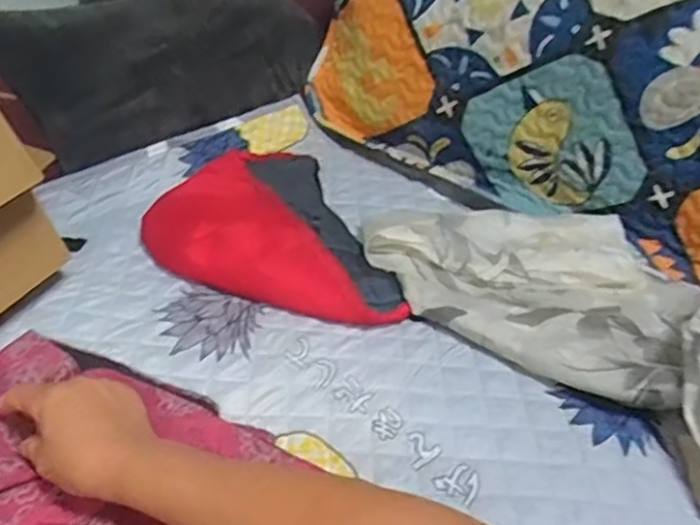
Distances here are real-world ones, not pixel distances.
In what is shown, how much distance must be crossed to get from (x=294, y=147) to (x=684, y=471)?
0.69 m

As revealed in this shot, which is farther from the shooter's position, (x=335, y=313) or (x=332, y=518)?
(x=335, y=313)

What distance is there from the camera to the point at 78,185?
0.85 metres

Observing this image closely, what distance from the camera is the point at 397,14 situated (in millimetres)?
1081

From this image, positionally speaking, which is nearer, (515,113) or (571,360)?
(571,360)

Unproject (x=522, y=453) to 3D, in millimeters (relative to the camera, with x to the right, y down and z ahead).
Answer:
(149, 166, 595)

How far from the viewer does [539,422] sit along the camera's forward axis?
62.5 centimetres

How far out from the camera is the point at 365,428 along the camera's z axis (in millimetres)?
597

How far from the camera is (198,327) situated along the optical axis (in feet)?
2.23

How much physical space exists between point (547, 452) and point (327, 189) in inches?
19.24

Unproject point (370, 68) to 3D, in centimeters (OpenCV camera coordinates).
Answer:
(3.0, -30.3, 111.5)

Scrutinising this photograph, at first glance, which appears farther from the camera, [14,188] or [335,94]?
[335,94]

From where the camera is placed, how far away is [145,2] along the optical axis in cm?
102.0

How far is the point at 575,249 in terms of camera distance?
837mm

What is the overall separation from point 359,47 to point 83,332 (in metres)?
0.69

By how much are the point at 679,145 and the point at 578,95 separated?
14.1 cm

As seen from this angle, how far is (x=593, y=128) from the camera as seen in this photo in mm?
949

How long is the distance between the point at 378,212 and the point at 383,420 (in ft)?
1.21

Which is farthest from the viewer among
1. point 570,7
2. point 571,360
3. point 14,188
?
point 570,7

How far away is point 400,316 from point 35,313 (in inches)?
14.59

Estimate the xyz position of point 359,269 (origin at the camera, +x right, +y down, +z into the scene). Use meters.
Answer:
(0.009, 0.008, 0.765)

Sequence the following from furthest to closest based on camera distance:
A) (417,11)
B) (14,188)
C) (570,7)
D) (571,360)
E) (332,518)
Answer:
(417,11) → (570,7) → (571,360) → (14,188) → (332,518)

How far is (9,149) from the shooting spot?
60.4 centimetres
